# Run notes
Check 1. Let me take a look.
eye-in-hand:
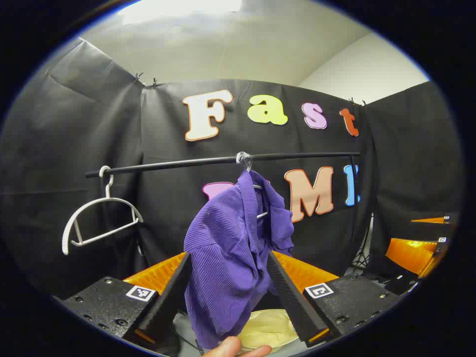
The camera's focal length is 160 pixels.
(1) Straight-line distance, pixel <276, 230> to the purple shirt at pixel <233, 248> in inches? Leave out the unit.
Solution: 7.0
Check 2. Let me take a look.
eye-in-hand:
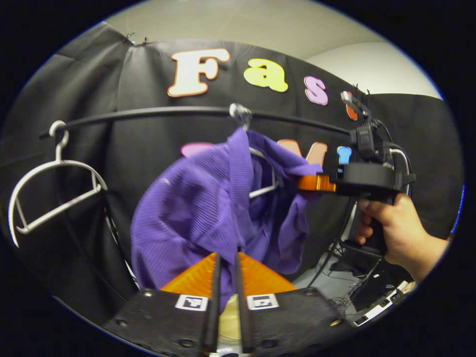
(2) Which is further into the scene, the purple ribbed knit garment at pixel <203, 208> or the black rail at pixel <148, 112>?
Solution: black rail
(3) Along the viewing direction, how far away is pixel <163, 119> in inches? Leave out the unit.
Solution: 20.6
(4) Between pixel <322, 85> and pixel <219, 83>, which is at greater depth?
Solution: pixel <322, 85>
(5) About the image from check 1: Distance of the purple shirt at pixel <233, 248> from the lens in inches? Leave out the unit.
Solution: 9.8
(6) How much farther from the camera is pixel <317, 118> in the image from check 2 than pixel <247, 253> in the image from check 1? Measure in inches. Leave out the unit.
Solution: 18.2
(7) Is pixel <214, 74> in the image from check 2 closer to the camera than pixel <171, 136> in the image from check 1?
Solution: Yes.
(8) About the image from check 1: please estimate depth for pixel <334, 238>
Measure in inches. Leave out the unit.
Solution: 29.8
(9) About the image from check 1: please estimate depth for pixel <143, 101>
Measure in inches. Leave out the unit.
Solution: 27.1
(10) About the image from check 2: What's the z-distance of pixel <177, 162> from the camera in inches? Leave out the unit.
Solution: 22.5
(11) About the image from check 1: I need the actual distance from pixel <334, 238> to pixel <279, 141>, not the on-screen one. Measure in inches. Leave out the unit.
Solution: 28.1
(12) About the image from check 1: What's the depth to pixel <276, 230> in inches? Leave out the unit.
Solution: 15.4
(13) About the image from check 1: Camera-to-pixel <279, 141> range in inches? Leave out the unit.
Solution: 30.3
